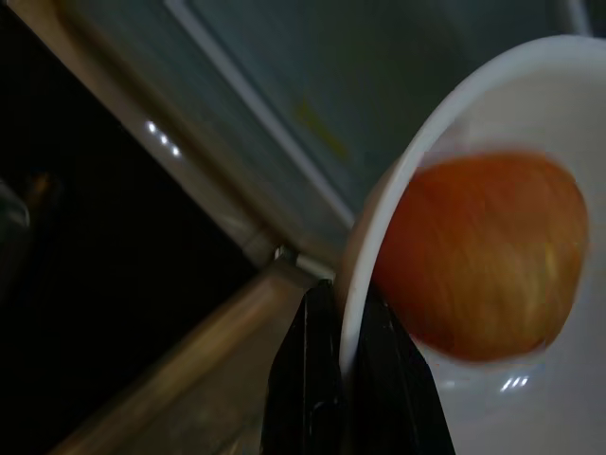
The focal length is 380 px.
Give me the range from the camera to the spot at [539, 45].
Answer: 8.3 centimeters
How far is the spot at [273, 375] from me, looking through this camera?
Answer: 7.0 centimeters
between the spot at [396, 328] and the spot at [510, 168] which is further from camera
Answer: the spot at [510, 168]
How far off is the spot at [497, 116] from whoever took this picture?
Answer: 10.7 centimeters
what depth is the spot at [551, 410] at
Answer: 14.9 centimeters
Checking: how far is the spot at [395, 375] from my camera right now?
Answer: 7.0 centimeters
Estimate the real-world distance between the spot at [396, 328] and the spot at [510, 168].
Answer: 6.1 centimeters
